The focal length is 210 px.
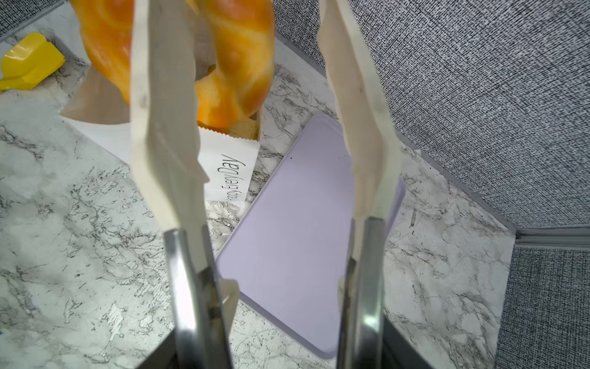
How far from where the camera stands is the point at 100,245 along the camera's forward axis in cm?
32.0

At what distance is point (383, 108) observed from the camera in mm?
71

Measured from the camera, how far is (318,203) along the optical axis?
16.42 inches

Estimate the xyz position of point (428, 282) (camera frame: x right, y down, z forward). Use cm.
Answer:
(30.9, 21.4, 44.7)

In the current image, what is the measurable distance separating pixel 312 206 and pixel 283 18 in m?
0.421

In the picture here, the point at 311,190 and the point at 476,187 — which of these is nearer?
the point at 311,190

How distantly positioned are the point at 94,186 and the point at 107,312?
18.2 cm

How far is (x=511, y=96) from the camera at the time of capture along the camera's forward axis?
37.3 cm

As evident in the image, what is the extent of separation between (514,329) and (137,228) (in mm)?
853

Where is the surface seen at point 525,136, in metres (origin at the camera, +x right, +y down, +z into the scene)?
(0.473, -0.076, 0.408)

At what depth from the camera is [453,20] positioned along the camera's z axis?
341mm

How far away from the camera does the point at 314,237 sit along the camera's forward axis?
15.77 inches

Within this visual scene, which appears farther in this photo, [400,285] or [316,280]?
[400,285]

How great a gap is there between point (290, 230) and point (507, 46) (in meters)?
0.456

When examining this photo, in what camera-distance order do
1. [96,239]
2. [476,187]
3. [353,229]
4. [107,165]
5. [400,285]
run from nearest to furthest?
1. [353,229]
2. [96,239]
3. [107,165]
4. [400,285]
5. [476,187]

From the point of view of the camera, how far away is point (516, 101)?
14.75 inches

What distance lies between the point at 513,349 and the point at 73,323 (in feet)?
2.854

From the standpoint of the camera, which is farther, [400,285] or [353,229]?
[400,285]

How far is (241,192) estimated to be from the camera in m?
0.294

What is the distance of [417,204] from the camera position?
486 millimetres

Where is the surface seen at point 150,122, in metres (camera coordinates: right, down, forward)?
(-0.040, -0.015, 0.061)

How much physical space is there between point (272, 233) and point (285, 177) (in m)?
0.104

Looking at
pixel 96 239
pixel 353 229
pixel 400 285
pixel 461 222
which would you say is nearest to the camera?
pixel 353 229
